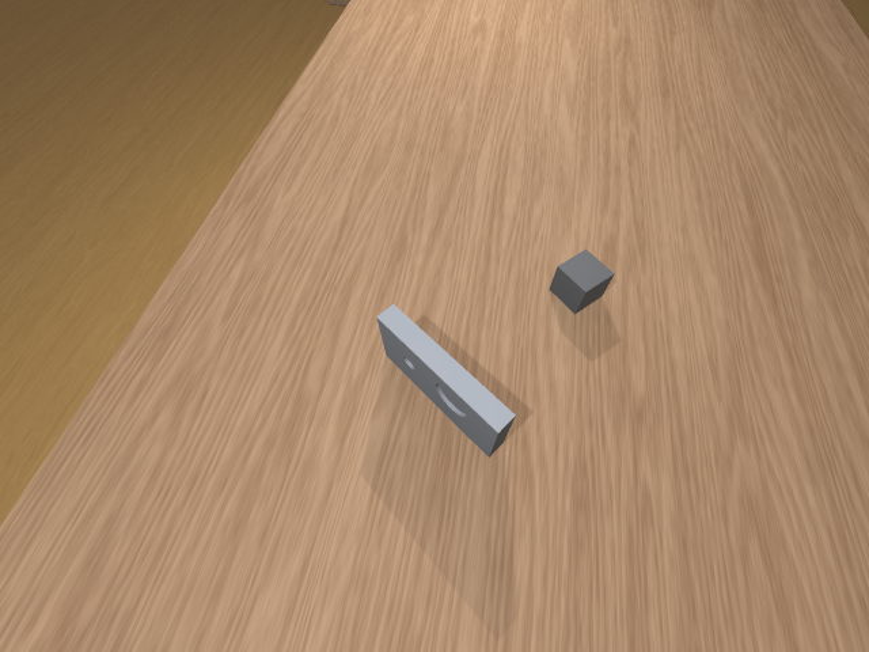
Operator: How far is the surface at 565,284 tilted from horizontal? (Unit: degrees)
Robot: 89 degrees
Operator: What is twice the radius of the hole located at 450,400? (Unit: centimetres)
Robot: 4.0 cm
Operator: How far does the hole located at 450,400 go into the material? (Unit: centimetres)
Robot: 0.4 cm
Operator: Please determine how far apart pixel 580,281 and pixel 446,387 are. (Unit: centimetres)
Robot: 19.7 cm
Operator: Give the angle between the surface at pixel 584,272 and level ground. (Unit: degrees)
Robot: 0 degrees
